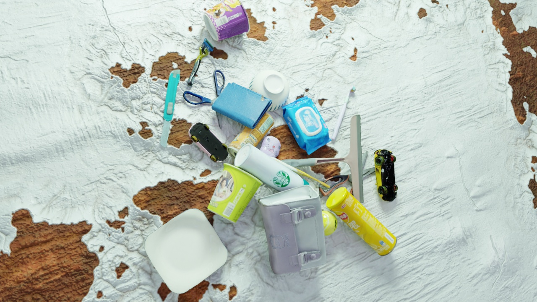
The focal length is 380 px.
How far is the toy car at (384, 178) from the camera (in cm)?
112.5
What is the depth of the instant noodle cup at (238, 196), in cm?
96.5
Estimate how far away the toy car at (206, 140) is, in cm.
101.0
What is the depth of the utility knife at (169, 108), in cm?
101.3
